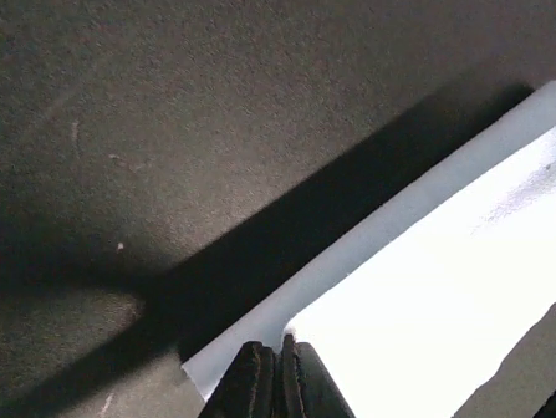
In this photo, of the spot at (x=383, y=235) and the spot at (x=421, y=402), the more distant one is the spot at (x=421, y=402).
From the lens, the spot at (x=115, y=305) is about 0.097 m away.
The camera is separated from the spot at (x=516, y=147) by 0.126 m.
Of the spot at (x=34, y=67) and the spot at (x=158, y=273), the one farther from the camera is the spot at (x=158, y=273).
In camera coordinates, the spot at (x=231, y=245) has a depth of 0.108 m.
